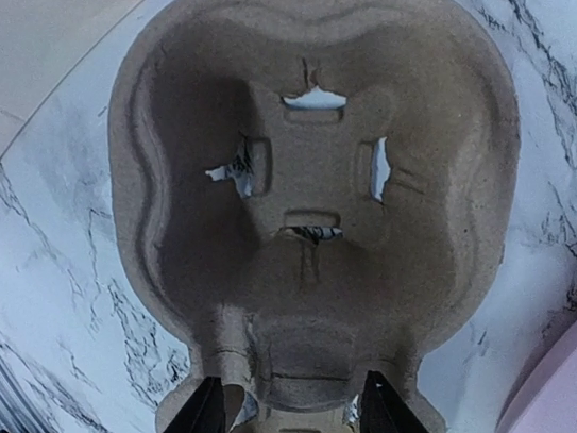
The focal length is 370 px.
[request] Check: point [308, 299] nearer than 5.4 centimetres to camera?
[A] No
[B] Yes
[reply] A
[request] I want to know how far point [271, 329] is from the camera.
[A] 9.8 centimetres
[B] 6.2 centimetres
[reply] A
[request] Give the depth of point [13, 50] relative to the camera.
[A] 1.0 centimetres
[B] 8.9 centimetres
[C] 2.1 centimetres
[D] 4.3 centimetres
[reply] B
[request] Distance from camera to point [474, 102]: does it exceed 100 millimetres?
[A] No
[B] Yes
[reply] A
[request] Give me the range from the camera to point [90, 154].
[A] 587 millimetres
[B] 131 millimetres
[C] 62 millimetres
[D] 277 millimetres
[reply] B
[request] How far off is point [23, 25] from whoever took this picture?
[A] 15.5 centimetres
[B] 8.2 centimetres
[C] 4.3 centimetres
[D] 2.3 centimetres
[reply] B
